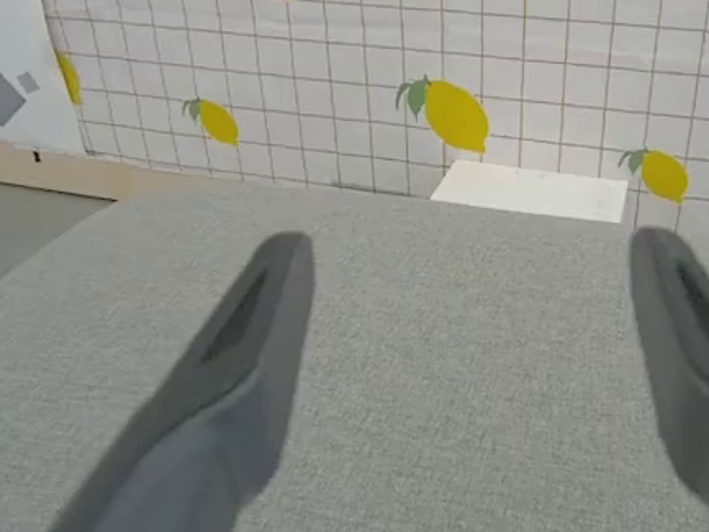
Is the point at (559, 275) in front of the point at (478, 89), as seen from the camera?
yep
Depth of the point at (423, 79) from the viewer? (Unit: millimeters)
967 millimetres
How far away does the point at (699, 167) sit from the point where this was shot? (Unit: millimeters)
894 millimetres
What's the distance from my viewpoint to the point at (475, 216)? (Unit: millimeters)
464 millimetres
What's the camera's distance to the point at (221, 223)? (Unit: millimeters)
485 millimetres
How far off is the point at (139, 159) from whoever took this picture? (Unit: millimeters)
1218 millimetres
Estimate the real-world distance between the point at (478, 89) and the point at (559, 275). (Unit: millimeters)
598 millimetres
